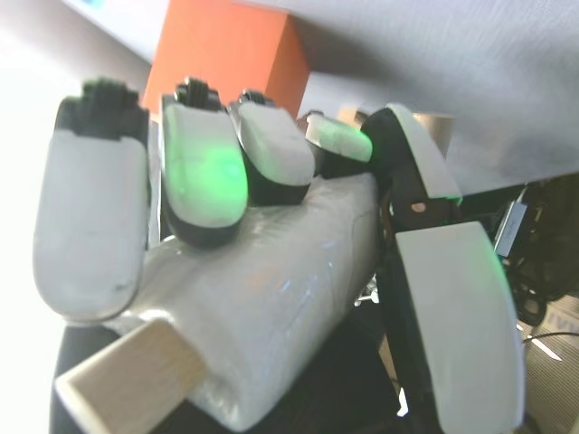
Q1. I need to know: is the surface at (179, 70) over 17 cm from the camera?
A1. Yes.

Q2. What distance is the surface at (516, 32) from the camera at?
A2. 15.0 cm.

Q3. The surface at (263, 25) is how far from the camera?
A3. 20.4 cm.

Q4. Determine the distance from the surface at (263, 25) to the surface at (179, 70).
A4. 7.2 cm.

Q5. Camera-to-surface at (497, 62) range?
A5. 18.0 cm.

